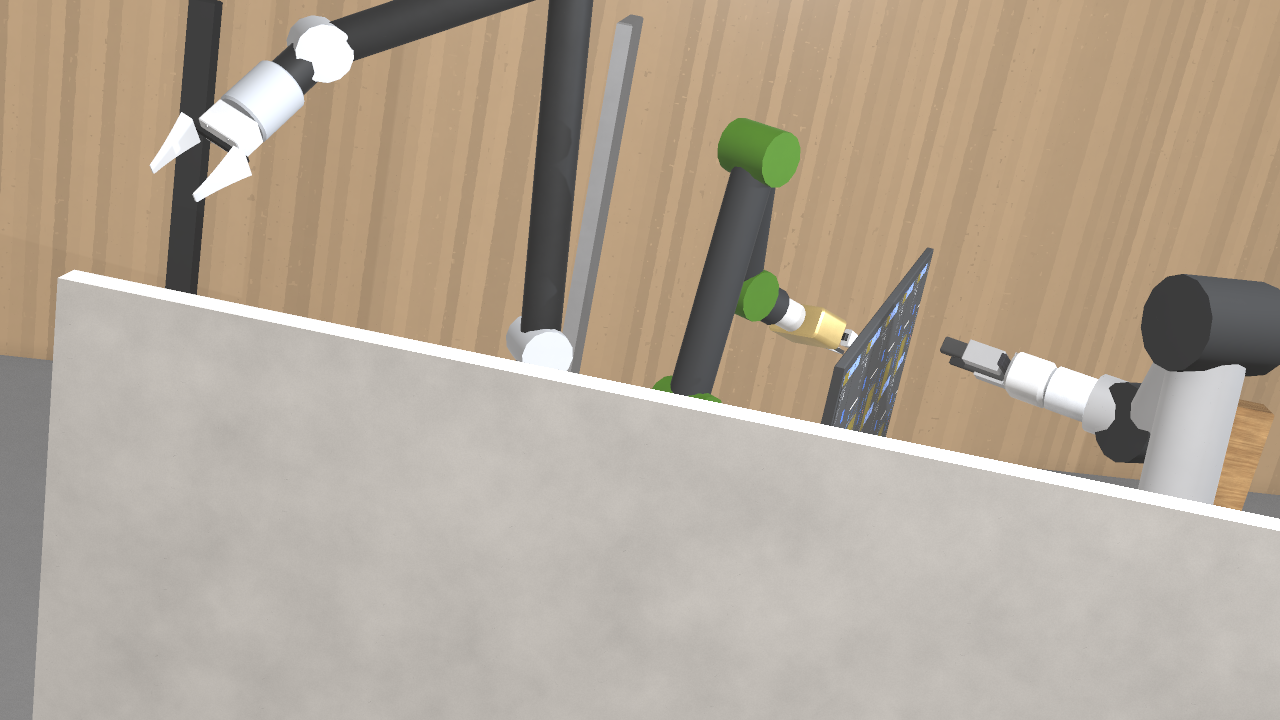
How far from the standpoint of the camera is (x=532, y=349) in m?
1.915

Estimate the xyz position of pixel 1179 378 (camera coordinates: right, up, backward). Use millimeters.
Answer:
(494, -17, -1291)

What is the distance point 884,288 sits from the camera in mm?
4787

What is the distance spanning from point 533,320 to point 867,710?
3.754 ft

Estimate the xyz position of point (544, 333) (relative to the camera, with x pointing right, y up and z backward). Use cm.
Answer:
(-13.0, 3.6, -191.3)

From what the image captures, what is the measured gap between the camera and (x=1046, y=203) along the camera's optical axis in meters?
4.781

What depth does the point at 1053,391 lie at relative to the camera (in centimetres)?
159.2

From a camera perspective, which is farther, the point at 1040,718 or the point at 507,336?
the point at 507,336

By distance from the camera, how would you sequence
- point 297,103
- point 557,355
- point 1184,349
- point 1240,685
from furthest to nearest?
point 557,355, point 297,103, point 1184,349, point 1240,685

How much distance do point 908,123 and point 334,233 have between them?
74.01 inches

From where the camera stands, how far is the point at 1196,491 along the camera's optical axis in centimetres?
129.7

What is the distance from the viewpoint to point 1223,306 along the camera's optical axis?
49.09 inches

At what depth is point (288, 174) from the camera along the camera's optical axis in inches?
170.10

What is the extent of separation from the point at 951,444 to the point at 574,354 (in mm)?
2052

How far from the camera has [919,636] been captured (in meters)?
0.826

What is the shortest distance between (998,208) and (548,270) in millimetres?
3182

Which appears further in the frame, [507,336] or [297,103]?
[507,336]

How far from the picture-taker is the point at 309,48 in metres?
1.773

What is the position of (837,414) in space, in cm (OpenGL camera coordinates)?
(15.4, -4.3, -110.0)

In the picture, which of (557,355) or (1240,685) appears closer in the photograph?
(1240,685)

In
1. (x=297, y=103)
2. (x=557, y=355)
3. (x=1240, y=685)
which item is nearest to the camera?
(x=1240, y=685)

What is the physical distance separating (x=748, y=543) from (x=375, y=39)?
116.7 centimetres

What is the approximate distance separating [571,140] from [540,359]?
0.301 metres
